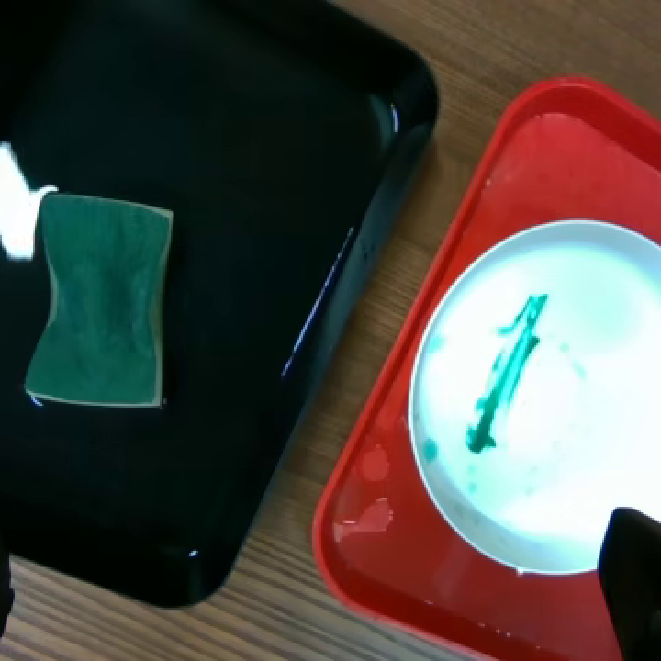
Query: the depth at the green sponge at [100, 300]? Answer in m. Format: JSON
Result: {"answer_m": 0.256}
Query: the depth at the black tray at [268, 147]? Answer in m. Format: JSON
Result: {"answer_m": 0.292}
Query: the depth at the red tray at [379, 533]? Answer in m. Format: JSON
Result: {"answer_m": 0.315}
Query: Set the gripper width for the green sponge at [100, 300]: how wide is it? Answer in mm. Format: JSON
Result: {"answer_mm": 47}
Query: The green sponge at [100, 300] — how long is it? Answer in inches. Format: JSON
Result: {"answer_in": 3.4}
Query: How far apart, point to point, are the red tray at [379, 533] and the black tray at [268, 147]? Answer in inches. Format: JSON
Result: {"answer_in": 8.1}
